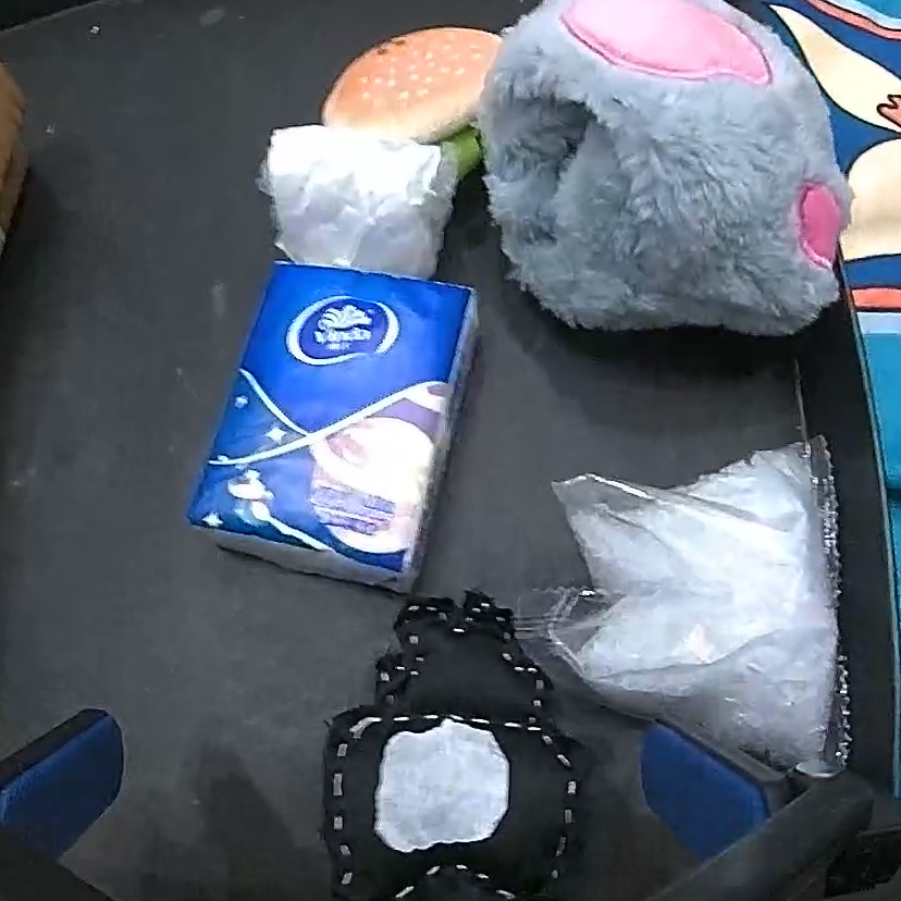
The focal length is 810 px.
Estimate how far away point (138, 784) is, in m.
0.177
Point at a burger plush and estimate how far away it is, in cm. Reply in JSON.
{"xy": [412, 78], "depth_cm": 19.1}
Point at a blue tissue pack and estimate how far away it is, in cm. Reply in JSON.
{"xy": [342, 427], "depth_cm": 17.3}
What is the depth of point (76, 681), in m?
0.187
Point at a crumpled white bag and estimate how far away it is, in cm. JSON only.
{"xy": [358, 204], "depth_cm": 17.7}
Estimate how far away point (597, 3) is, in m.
0.141
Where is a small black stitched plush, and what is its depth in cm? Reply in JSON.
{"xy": [451, 786], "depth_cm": 14.8}
